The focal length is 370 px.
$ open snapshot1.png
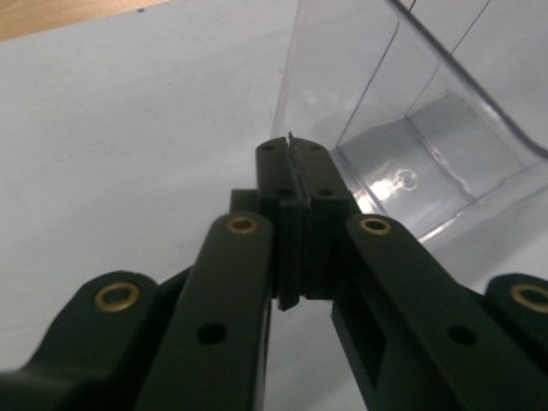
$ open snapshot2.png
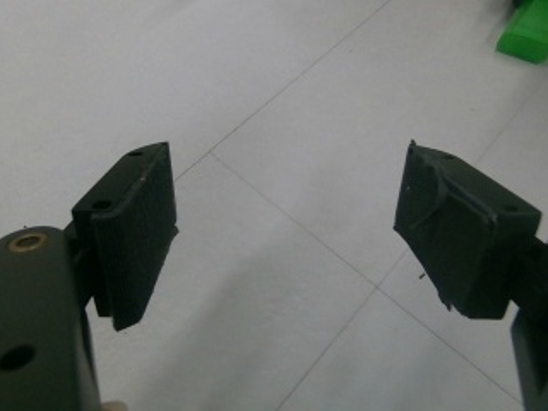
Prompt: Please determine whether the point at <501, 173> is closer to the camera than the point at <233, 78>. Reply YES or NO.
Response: YES.

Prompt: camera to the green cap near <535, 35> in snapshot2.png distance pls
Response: 18.2 cm.

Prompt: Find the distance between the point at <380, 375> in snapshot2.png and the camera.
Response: 12.7 cm.

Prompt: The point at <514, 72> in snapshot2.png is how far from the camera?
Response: 18.6 cm.

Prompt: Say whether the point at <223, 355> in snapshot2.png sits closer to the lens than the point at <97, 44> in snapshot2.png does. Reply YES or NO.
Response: YES.

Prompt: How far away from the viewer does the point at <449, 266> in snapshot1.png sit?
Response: 15.2 cm.

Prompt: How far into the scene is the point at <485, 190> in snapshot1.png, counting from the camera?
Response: 17.4 cm.

